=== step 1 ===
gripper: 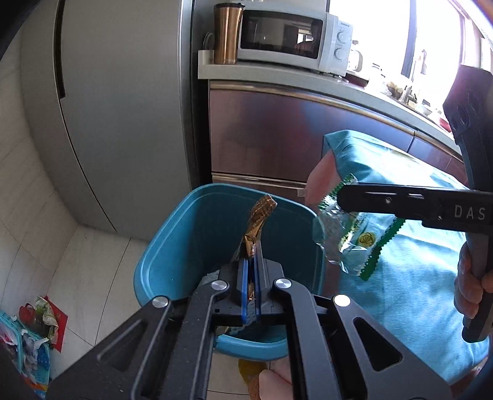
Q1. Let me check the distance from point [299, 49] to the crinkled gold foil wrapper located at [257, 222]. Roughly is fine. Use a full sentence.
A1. The vector from point [299, 49] to the crinkled gold foil wrapper located at [257, 222] has a length of 671 mm.

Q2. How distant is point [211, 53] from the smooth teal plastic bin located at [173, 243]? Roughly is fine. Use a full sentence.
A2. The smooth teal plastic bin located at [173, 243] and point [211, 53] are 513 mm apart.

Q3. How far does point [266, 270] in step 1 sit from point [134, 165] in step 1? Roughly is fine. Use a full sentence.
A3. Point [134, 165] in step 1 and point [266, 270] in step 1 sit about 605 mm from each other.

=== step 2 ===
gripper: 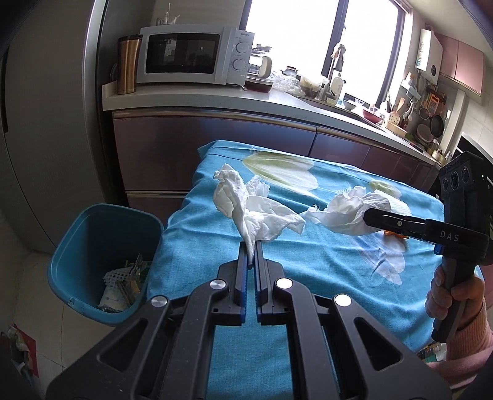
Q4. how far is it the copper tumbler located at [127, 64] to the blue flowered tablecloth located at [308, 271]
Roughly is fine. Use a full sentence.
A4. Going straight from the copper tumbler located at [127, 64] to the blue flowered tablecloth located at [308, 271] covers 691 mm.

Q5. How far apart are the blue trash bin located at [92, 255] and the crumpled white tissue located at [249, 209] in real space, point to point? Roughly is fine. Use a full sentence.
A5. The distance separating the blue trash bin located at [92, 255] and the crumpled white tissue located at [249, 209] is roughly 360 mm.

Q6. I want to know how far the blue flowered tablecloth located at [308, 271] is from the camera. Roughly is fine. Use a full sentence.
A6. The blue flowered tablecloth located at [308, 271] sits 201 mm from the camera.

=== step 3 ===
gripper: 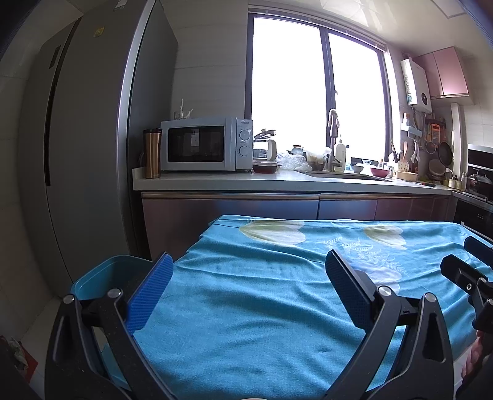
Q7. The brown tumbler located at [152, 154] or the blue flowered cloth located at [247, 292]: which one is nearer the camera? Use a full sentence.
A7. Of the brown tumbler located at [152, 154] and the blue flowered cloth located at [247, 292], the shallower in depth is the blue flowered cloth.

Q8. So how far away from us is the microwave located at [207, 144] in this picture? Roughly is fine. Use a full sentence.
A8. The z-distance from the camera to the microwave located at [207, 144] is 828 mm.

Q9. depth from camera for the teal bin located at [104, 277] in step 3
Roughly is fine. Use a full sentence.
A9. The estimated depth of the teal bin located at [104, 277] in step 3 from the camera is 319 mm.

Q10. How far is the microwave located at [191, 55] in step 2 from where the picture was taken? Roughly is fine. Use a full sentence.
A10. Measured from the camera, the microwave located at [191, 55] in step 2 is 528 mm away.

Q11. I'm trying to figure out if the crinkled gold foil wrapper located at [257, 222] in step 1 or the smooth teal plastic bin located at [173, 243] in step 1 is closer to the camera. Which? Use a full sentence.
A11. Measured from the camera, the closer of the crinkled gold foil wrapper located at [257, 222] in step 1 and the smooth teal plastic bin located at [173, 243] in step 1 is the crinkled gold foil wrapper.

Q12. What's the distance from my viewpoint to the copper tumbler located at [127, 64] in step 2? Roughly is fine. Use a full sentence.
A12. The copper tumbler located at [127, 64] in step 2 appears at a camera distance of 383 mm.

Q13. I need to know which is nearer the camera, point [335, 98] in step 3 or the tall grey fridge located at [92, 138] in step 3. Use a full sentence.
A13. Of point [335, 98] in step 3 and the tall grey fridge located at [92, 138] in step 3, the one in front from the camera's view is the tall grey fridge located at [92, 138] in step 3.

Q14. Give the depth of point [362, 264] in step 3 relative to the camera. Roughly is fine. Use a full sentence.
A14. The range from the camera to point [362, 264] in step 3 is 295 mm.

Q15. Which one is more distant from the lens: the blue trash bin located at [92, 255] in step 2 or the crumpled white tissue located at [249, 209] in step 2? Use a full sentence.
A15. Out of the blue trash bin located at [92, 255] in step 2 and the crumpled white tissue located at [249, 209] in step 2, the one further from the camera is the blue trash bin.

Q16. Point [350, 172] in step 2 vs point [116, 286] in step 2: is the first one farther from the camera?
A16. Yes.

